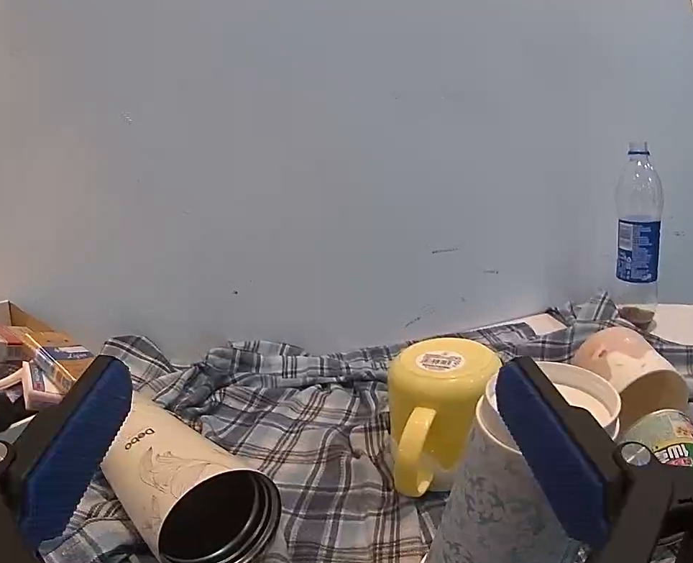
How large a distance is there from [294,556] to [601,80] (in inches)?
27.59

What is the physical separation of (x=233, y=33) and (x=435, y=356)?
39.2 cm

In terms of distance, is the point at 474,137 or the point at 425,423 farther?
the point at 474,137

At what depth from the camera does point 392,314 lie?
54.9 cm

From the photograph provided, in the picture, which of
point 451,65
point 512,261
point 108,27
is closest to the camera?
point 108,27

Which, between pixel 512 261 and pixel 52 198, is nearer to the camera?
pixel 52 198

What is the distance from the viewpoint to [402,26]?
0.461 meters

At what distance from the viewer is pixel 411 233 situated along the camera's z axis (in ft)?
1.733

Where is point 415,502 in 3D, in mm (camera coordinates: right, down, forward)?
(50, 156, 282)

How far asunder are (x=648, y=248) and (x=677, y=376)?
26.7 centimetres

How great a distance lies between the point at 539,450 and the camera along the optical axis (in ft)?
0.296

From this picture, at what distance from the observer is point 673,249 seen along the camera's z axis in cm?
66.0

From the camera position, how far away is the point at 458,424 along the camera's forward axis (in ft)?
0.919

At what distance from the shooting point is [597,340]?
1.075 feet

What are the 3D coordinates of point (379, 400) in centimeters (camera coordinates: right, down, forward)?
(3.2, 11.3, 41.2)

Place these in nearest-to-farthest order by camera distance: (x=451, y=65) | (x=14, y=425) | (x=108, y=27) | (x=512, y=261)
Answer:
(x=14, y=425) → (x=108, y=27) → (x=451, y=65) → (x=512, y=261)

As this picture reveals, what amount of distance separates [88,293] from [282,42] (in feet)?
1.203

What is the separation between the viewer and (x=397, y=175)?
1.662 feet

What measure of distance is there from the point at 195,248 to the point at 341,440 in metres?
0.264

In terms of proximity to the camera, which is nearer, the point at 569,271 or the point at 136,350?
the point at 136,350

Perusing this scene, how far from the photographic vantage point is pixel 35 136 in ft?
1.292

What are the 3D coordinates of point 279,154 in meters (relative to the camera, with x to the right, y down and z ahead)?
(-0.074, -0.140, 0.469)

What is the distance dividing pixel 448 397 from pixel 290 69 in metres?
0.376
